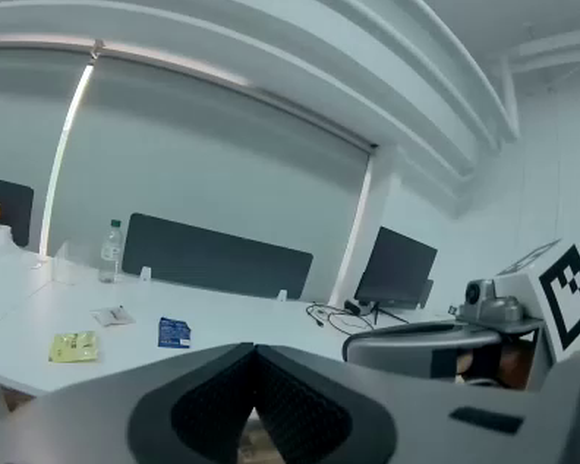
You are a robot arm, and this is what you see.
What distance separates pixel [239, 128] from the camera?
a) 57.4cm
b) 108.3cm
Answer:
b) 108.3cm
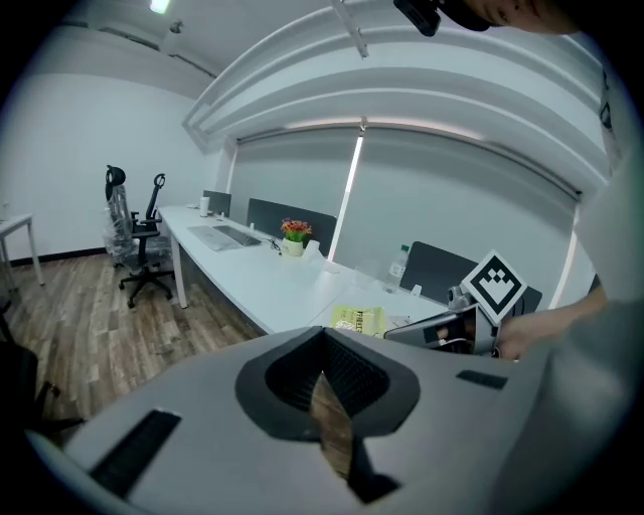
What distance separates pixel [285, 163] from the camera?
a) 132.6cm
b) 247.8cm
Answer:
a) 132.6cm
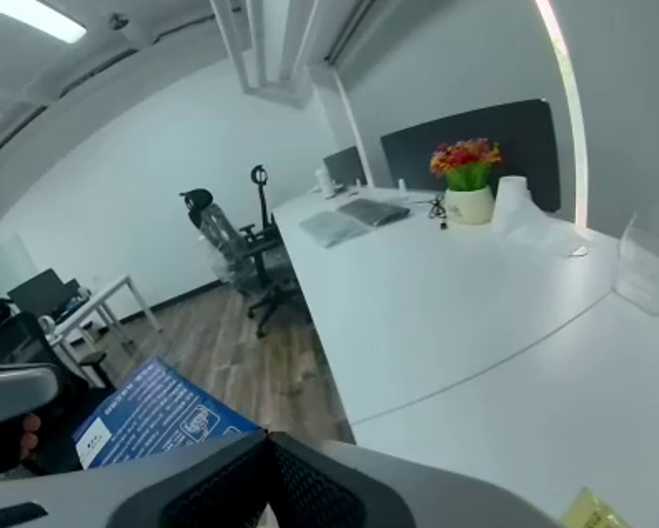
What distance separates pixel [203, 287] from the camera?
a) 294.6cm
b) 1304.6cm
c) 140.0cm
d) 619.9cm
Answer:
a) 294.6cm
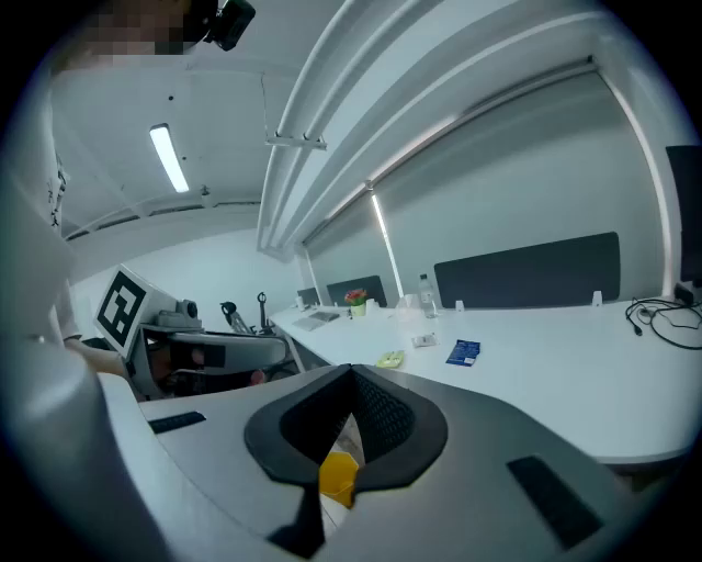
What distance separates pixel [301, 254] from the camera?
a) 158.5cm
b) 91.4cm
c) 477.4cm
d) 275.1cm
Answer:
d) 275.1cm
